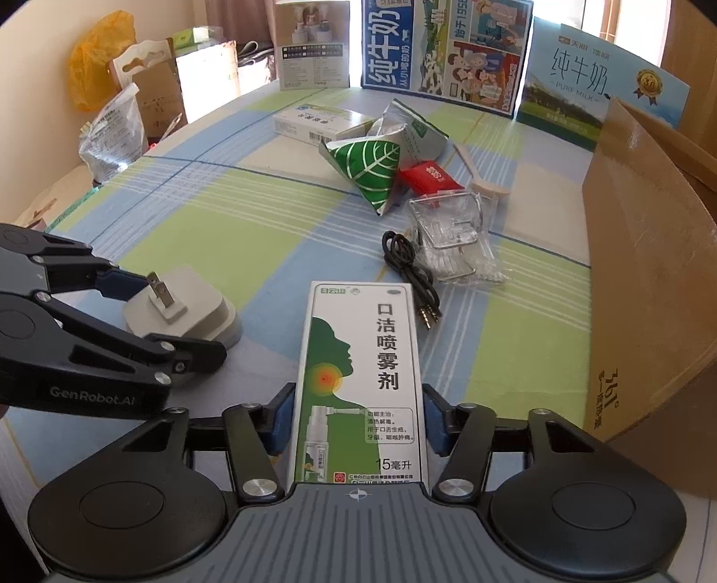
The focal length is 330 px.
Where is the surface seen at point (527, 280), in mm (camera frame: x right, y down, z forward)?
(129, -23, 230)

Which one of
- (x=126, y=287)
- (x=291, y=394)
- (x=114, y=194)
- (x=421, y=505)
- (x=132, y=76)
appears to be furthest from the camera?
(x=132, y=76)

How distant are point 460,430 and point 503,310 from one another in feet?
0.466

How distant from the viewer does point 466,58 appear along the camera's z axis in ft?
1.335

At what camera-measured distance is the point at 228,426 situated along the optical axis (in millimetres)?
81

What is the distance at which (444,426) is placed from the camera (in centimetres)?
9.7

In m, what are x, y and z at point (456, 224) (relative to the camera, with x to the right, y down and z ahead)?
(0.072, -0.062, 0.230)

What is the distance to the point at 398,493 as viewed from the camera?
5.8 cm

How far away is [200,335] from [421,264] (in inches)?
5.54

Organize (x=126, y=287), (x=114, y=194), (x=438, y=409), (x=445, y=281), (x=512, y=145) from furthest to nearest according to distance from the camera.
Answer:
1. (x=512, y=145)
2. (x=114, y=194)
3. (x=445, y=281)
4. (x=126, y=287)
5. (x=438, y=409)

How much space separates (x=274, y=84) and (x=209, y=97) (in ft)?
2.221

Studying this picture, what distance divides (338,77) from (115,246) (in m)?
0.484

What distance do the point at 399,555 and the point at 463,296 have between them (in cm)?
19.5

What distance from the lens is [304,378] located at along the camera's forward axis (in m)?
0.132

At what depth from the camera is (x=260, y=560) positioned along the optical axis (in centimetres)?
3.9

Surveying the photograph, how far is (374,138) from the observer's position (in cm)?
26.6

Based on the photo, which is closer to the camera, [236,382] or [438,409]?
[438,409]

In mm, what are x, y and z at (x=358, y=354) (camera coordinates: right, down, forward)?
(1, 18, 140)

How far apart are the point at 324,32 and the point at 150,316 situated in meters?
0.558

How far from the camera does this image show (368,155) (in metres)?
0.265

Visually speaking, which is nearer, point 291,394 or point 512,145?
point 291,394

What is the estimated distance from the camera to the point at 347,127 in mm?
341

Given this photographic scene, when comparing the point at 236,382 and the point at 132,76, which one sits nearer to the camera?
the point at 236,382
